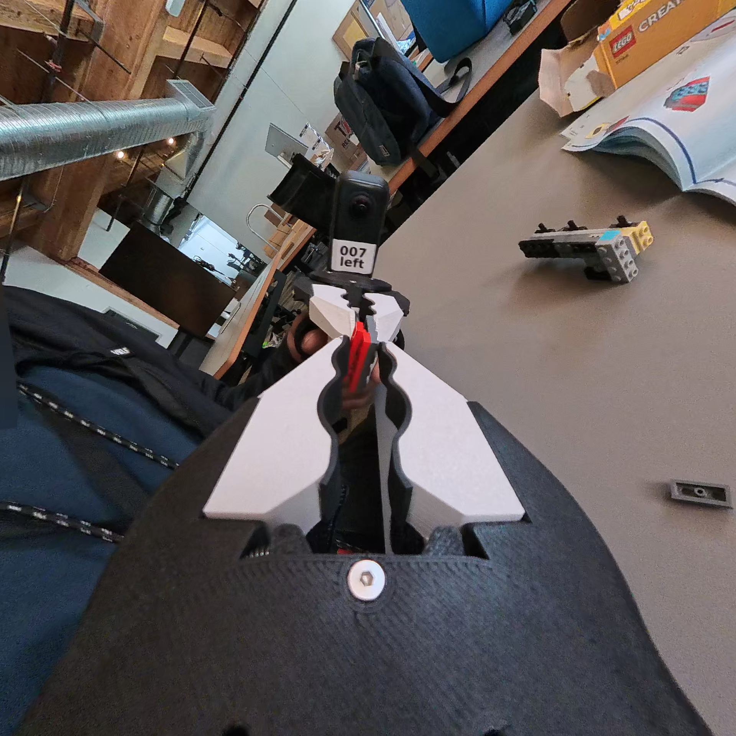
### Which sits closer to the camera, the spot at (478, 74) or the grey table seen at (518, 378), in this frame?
grey table seen at (518, 378)

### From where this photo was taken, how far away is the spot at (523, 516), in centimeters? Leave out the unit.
6.5

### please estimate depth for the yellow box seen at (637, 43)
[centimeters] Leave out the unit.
26.4

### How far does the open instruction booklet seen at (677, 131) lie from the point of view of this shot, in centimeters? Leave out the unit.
17.7

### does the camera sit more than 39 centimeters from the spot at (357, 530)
no

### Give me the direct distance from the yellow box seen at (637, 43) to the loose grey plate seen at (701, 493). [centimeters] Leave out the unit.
37.1

